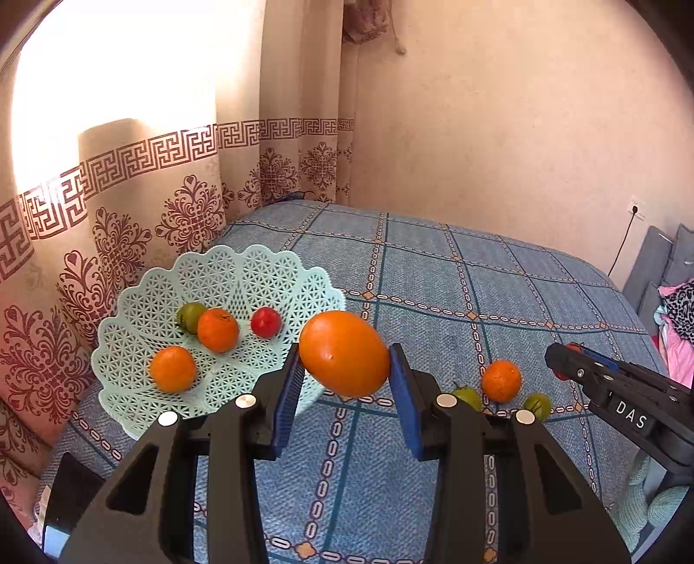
1. Camera-to-point at 258,224 range, in mm?
421
2. Tell me the distance from the viewpoint to the point at 451,366. Answer in mm.
236
3. Distance of the point at 555,216 from camera < 700 millimetres? (Y/N)
N.
4. depth of the point at 165,449
Answer in mm.
50
